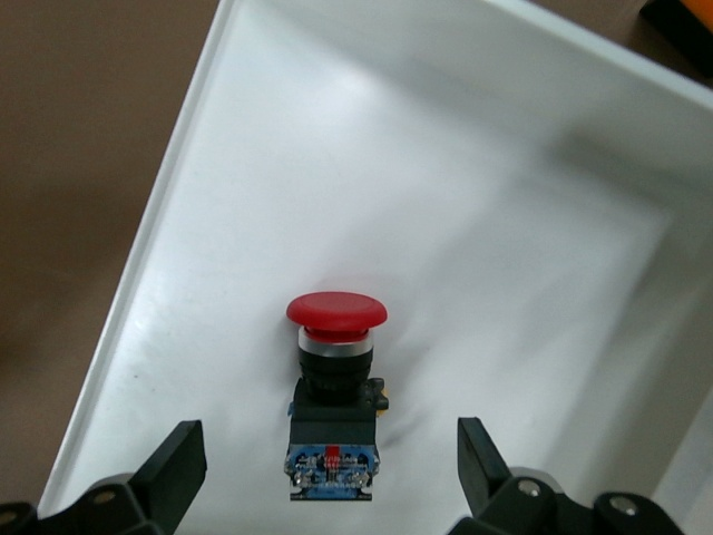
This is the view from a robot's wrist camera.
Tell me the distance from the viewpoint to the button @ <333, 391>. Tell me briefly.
The button @ <333, 391> sits about 17cm away.
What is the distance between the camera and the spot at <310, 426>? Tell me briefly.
It's about 17cm away.
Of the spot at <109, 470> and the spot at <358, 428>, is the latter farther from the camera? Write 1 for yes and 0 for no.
0
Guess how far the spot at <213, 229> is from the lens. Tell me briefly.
Depth: 18cm.
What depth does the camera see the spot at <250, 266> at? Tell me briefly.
Close to 19cm.
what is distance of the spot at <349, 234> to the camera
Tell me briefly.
The spot at <349, 234> sits about 19cm away.
